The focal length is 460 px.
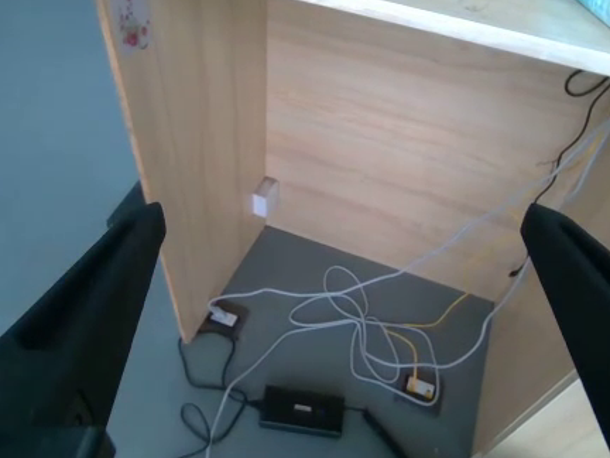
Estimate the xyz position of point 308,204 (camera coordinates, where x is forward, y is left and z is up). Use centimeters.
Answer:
(134.9, -1.1, 7.1)

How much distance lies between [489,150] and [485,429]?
63.9 centimetres

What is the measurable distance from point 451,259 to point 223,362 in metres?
0.685

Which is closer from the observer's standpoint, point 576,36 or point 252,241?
point 576,36

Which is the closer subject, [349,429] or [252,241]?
[349,429]

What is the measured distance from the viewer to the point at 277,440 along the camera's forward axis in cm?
109.8

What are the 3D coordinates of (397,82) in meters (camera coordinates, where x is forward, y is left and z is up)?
(1.010, -0.201, 0.317)

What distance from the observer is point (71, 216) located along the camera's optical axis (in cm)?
150.7

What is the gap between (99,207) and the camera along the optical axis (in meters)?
1.539

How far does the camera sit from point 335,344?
4.137 feet

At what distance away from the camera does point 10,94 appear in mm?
1902

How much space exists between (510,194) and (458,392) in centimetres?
52.1

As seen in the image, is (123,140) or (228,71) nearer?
(228,71)

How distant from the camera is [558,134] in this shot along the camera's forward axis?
96.6 cm

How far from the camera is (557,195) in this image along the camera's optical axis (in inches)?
40.25

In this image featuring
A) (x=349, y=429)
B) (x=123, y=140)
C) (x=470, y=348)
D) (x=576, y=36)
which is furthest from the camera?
(x=123, y=140)

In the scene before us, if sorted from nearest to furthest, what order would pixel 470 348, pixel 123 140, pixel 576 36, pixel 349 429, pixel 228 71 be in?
pixel 576 36
pixel 228 71
pixel 349 429
pixel 470 348
pixel 123 140

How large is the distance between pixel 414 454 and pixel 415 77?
2.842ft

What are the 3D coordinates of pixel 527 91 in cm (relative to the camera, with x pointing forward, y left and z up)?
(93.0, -44.7, 27.7)

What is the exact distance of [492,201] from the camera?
1133 millimetres

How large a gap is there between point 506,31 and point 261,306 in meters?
1.039

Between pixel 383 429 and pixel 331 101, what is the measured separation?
2.611 ft

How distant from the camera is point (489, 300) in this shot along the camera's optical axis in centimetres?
137.6
